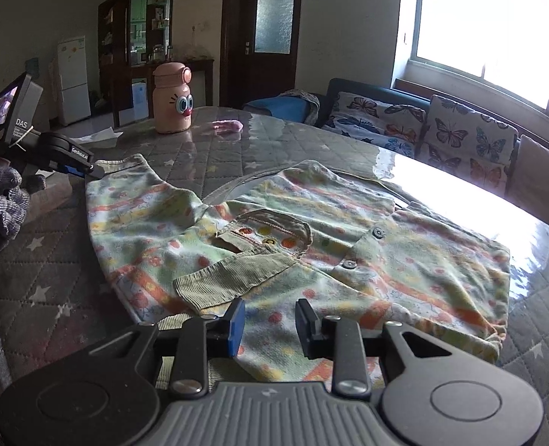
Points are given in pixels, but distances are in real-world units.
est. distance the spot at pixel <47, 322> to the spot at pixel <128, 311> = 3.1 in
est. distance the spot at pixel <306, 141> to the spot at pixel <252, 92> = 92.8 in
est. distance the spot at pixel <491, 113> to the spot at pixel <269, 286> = 92.1 in
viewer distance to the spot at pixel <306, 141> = 21.3 in
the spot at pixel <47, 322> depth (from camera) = 6.2 in
